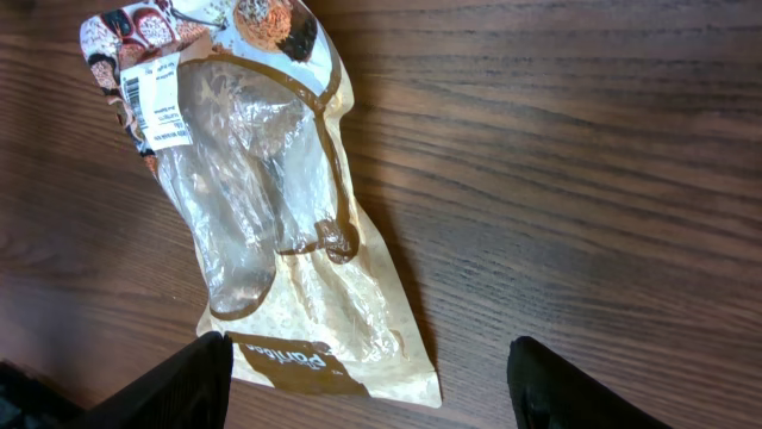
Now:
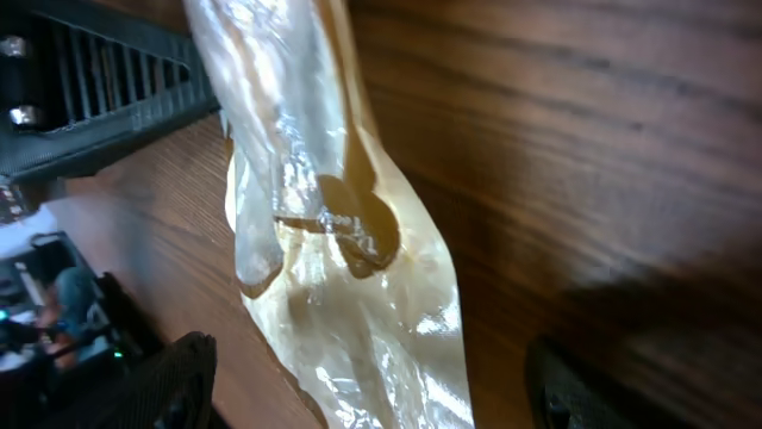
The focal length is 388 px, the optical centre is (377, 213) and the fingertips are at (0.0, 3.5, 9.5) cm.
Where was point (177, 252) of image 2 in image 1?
[127, 315]
